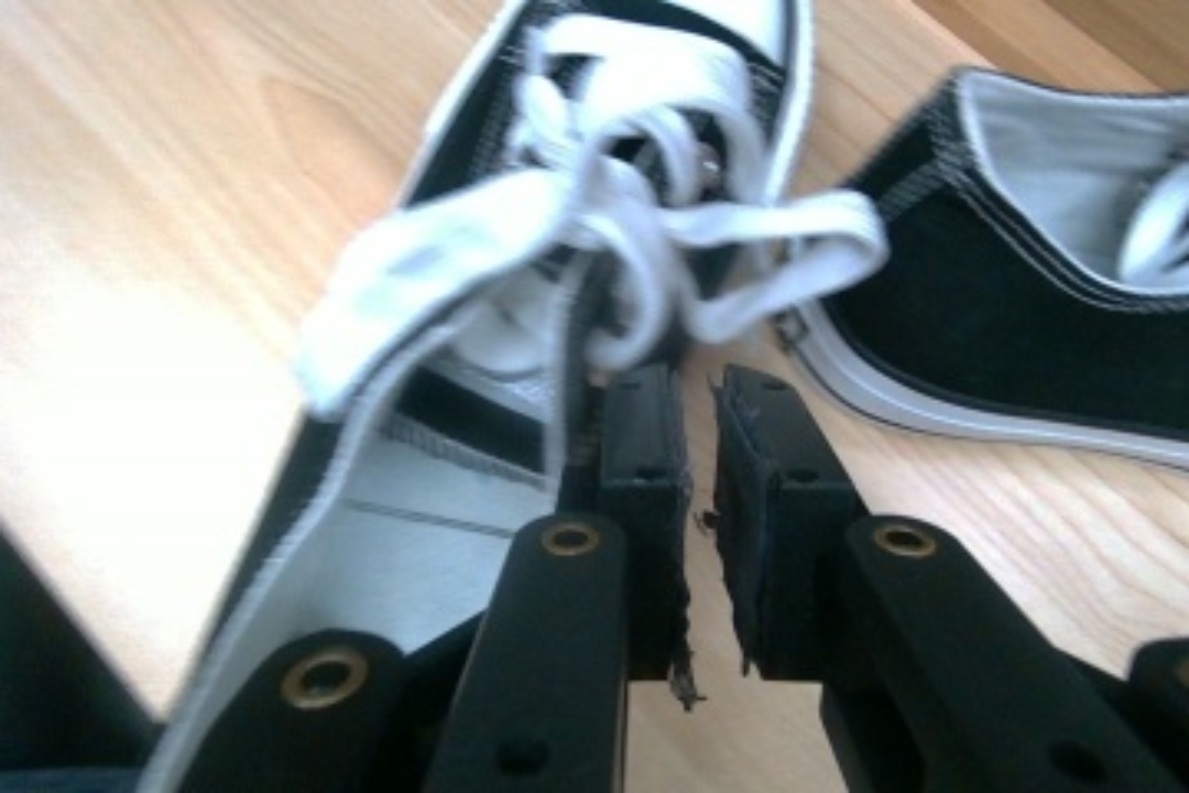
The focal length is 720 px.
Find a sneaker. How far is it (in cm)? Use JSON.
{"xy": [1088, 312], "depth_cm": 14.0}
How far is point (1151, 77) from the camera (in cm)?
22.5
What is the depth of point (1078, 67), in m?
0.22
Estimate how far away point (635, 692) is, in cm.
17.1
